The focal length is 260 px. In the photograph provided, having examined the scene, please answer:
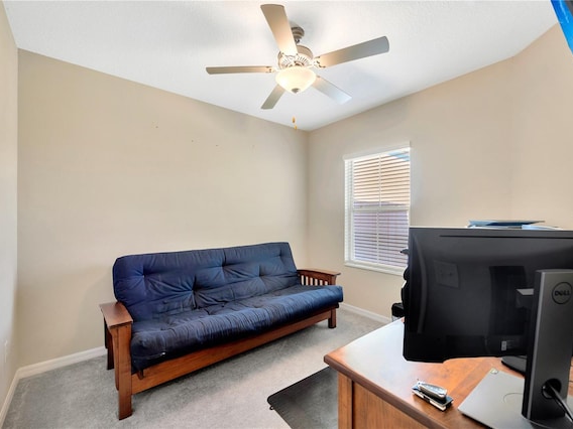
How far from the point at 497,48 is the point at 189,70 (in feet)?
8.52

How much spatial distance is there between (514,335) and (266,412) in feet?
5.09

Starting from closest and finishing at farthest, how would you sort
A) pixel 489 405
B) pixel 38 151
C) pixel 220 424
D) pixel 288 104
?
pixel 489 405 → pixel 220 424 → pixel 38 151 → pixel 288 104

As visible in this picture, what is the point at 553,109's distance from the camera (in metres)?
1.82

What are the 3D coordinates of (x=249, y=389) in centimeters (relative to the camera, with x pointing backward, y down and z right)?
(-195, 129, -27)

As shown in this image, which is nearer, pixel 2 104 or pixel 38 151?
pixel 2 104

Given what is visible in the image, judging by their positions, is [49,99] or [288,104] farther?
[288,104]

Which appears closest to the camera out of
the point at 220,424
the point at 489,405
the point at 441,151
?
the point at 489,405

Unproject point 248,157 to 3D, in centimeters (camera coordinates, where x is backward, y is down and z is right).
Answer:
(-346, -75, -50)

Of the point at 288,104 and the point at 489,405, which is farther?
the point at 288,104

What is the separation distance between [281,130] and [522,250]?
342 centimetres

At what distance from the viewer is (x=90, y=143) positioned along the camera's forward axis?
7.93ft

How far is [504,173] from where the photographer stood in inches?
87.7

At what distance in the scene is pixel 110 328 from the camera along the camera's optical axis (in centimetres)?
169

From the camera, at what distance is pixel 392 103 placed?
303 centimetres

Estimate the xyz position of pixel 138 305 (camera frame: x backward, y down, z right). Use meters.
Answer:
(-2.27, 0.78, -1.26)

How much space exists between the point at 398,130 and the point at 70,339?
12.6ft

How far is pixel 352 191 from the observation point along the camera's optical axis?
358 centimetres

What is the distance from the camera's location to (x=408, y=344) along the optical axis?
0.76 meters

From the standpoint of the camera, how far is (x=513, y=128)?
7.09 feet

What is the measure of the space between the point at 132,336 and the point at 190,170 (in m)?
1.78

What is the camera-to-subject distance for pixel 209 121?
10.2ft

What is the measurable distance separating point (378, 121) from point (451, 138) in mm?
871
